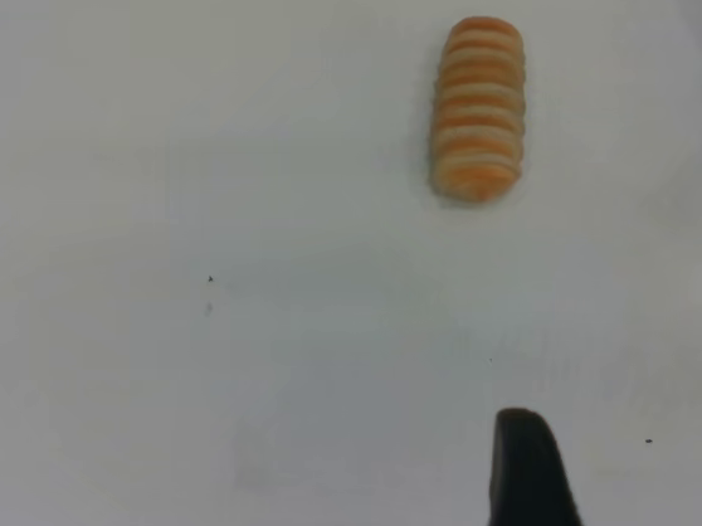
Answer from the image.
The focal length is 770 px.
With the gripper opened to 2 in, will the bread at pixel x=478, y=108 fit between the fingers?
No
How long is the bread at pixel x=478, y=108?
Approximately 13.9 cm.
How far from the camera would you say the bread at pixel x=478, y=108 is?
About 53.0 cm from the camera.
